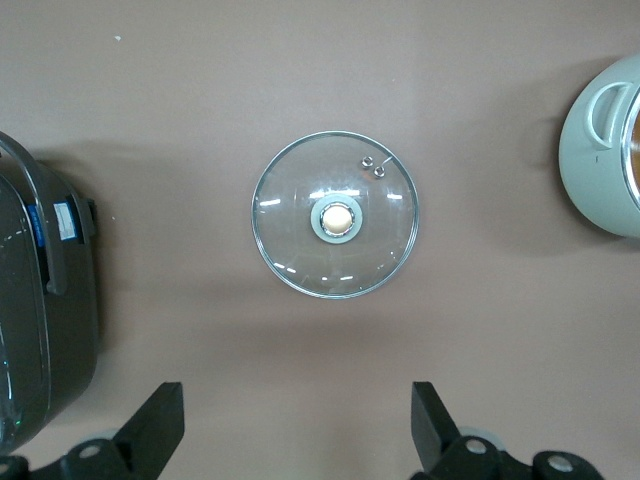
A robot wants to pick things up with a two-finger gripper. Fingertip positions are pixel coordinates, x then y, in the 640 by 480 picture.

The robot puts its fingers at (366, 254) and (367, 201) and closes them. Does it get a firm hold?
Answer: No

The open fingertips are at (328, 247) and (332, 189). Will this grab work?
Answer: Yes

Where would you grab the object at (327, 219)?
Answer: [[310, 235], [364, 201]]

